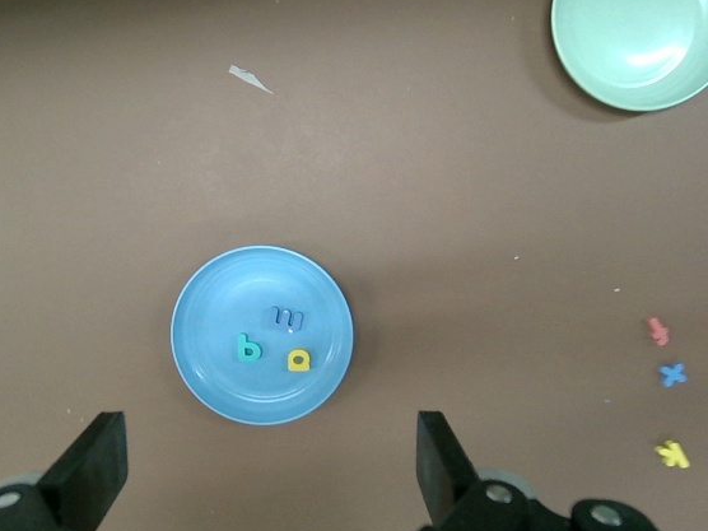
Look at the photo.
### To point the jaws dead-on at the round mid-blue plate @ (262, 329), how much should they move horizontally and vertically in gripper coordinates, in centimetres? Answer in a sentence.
To line the gripper up with the round mid-blue plate @ (262, 329) in its own frame, it should move 3.7 cm left and 7.6 cm down.

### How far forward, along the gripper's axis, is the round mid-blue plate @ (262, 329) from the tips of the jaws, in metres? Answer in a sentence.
The gripper's remaining advance to be level with the round mid-blue plate @ (262, 329) is 0.383 m.

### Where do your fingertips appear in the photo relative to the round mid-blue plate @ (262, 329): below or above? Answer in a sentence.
In the photo, the fingertips are below the round mid-blue plate @ (262, 329).

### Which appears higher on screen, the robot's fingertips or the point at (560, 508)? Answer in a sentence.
The robot's fingertips are higher in the camera image.

